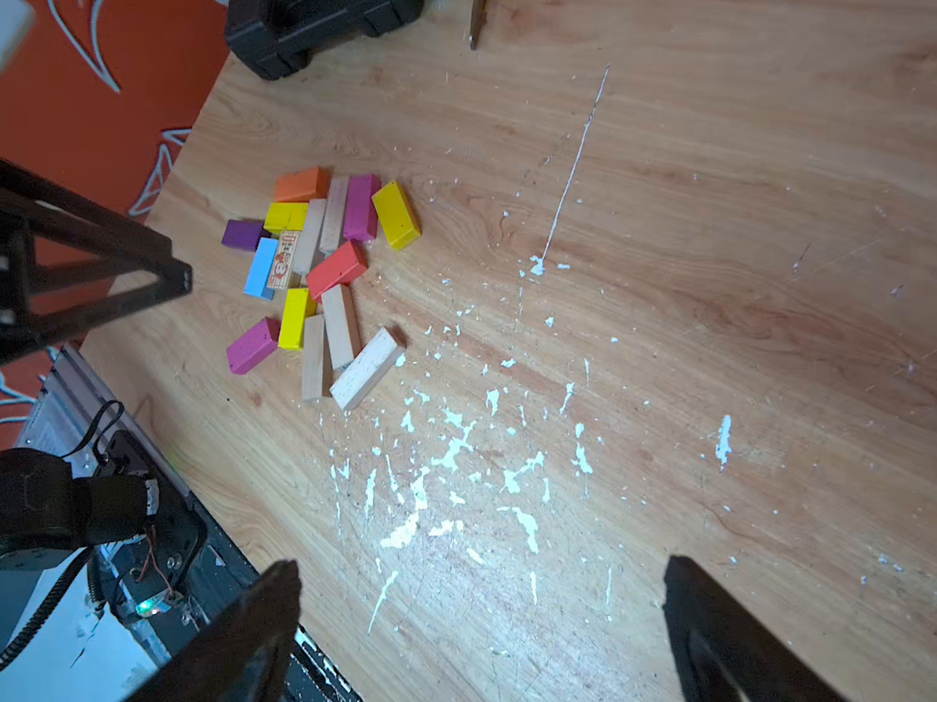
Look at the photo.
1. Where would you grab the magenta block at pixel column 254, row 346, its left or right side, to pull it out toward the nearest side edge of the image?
left
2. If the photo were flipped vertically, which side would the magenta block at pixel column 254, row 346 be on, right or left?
left
